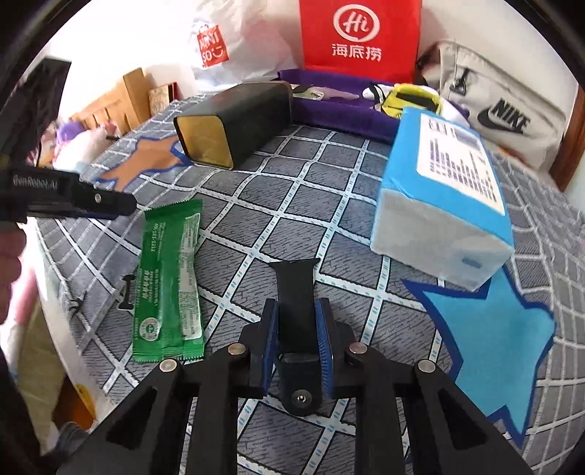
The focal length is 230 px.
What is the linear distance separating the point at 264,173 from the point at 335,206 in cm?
7.5

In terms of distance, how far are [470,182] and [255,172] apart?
17.8 cm

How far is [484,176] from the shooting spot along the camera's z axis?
0.350 feet

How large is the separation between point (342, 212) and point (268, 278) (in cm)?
7.6

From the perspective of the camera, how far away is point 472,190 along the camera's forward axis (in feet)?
0.322

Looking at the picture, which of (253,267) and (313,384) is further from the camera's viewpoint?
(253,267)

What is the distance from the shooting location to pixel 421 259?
12.6cm

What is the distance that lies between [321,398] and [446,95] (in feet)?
1.570

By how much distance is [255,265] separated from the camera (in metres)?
0.143

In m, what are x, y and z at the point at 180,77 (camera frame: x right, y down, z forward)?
(-0.425, -0.626, 0.562)

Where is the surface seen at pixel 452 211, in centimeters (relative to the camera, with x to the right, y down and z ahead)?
(7.7, -1.9, 9.2)

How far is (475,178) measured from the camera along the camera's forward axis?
4.13 inches

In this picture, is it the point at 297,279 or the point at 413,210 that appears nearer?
the point at 413,210

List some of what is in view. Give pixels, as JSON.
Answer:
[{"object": "wooden headboard", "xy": [109, 106]}]

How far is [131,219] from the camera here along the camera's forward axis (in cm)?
17.5

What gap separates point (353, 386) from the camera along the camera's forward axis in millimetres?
63

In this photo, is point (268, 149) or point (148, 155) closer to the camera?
point (268, 149)

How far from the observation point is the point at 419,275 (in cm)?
13.2
